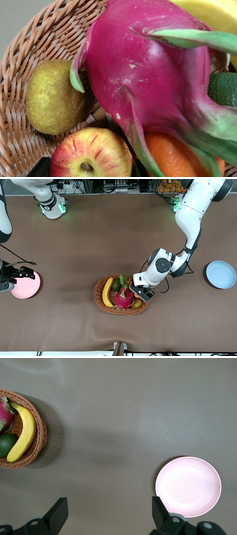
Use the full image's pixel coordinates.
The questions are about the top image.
The brownish-yellow oval fruit at 54,96 is approximately 4.9 cm in width.
From where the picture was taken, the brownish-yellow oval fruit at 54,96 is about 14.1 cm away.
The apple at 90,168 and the brownish-yellow oval fruit at 54,96 sit about 6.4 cm from each other.
The depth at the orange fruit at 178,160 is 13.2 cm.
